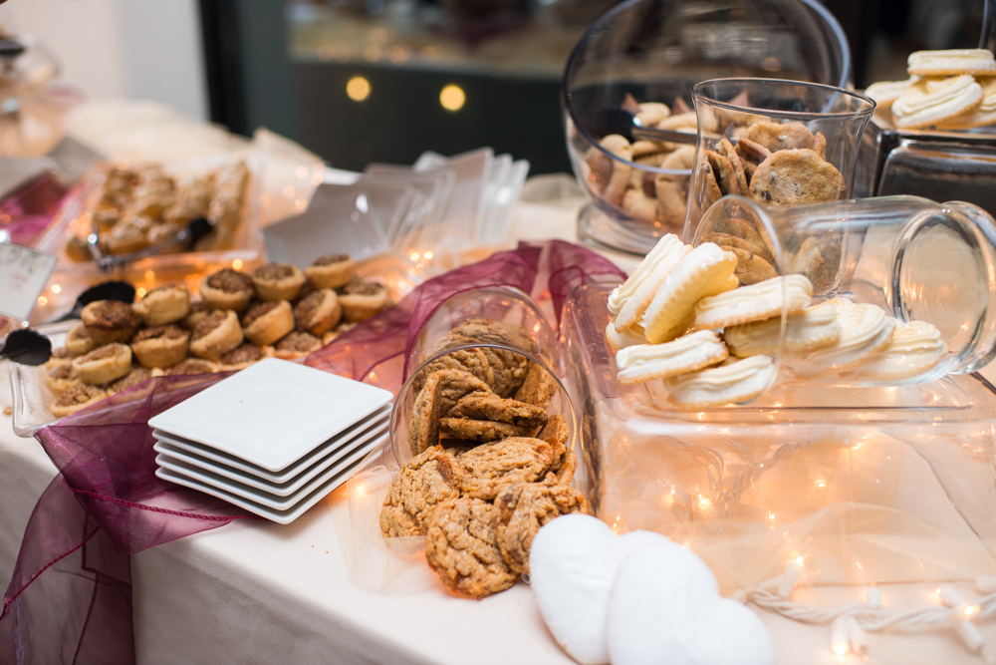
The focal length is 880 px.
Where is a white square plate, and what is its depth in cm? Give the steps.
Pixel: (272, 412)
Endpoints: (150, 426), (391, 396)
Span in pixels = √((391 − 150)² + (426 − 396)²) = 243 px
Actual span ≈ 17.1 cm
Distance from the camera = focal length × actual span / span in pixels = 880 × 17.1 / 243 = 61.9 cm
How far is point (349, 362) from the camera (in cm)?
74.1
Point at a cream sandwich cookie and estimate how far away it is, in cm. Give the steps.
Pixel: (753, 302)
Endpoints: (695, 318), (812, 286)
Span in pixels = √((812 − 695)² + (318 − 286)²) = 121 px
Actual span ≈ 7.0 cm
Distance from the camera = focal length × actual span / span in pixels = 880 × 7.0 / 121 = 50.9 cm
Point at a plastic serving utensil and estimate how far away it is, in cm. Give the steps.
Pixel: (150, 250)
Endpoints: (95, 259), (213, 228)
Span in pixels = √((213 − 95)² + (259 − 228)²) = 122 px
Actual span ≈ 13.6 cm
Distance from the camera = focal length × actual span / span in pixels = 880 × 13.6 / 122 = 98.1 cm
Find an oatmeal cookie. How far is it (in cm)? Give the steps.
Pixel: (467, 548)
Endpoints: (446, 500), (488, 594)
Span in pixels = √((488 − 446)² + (594 − 500)²) = 103 px
Actual span ≈ 6.3 cm
Distance from the camera = focal length × actual span / span in pixels = 880 × 6.3 / 103 = 53.8 cm
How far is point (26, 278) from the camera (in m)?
0.842
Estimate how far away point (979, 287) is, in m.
0.539
